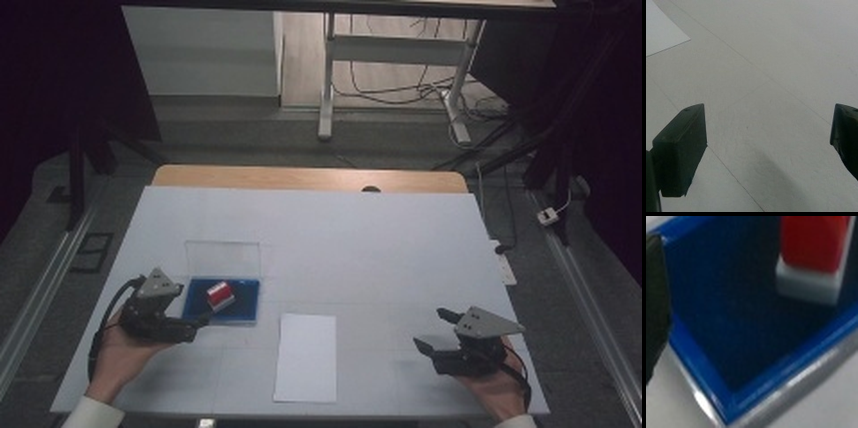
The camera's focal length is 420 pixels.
**Quick one: depth of point (807, 297)?**
about 15.5 cm

**Which is at a greater distance from the camera, point (807, 263) or point (656, 217)?**
point (656, 217)

**depth from camera for point (801, 324)**
about 15.4 cm

**Which is farther from the spot the photo was taken from, point (760, 255) or point (793, 276)?**
point (760, 255)

**In three-dimensional space, how far apart are point (831, 419) and point (793, 276)?**
about 5.5 cm

